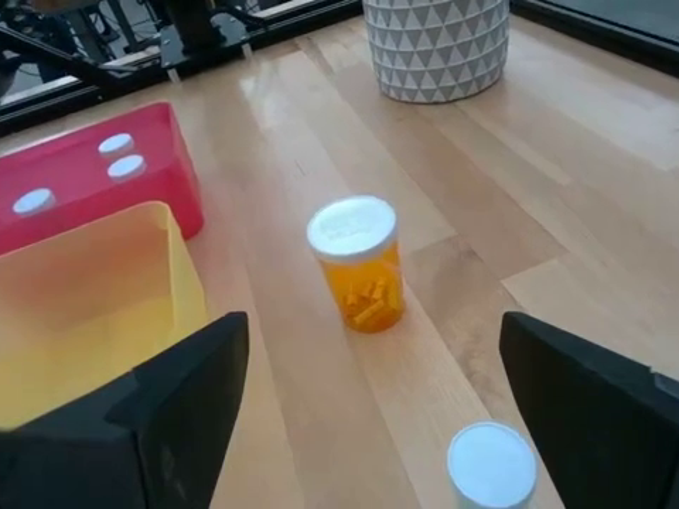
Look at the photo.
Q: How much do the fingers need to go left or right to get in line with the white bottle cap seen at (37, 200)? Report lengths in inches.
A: left by 8.9 inches
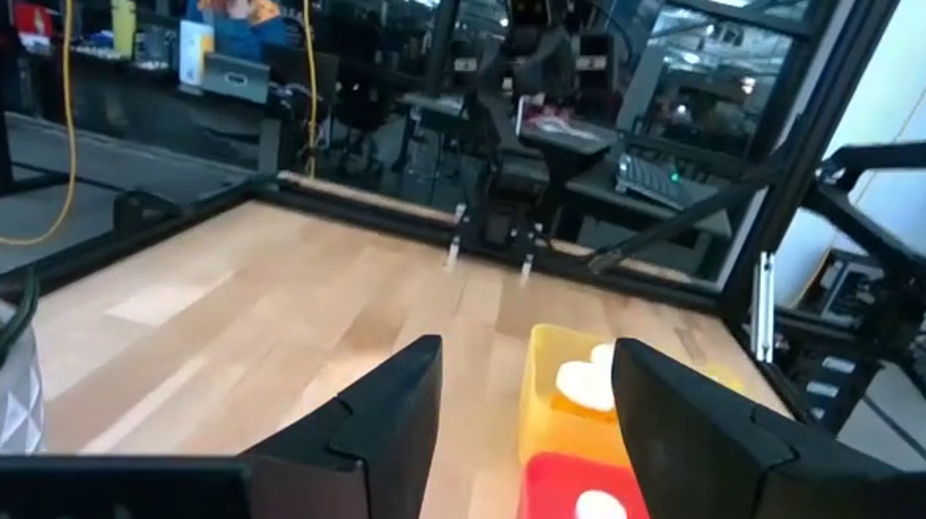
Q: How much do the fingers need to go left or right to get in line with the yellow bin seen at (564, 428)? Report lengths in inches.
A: right by 1.7 inches
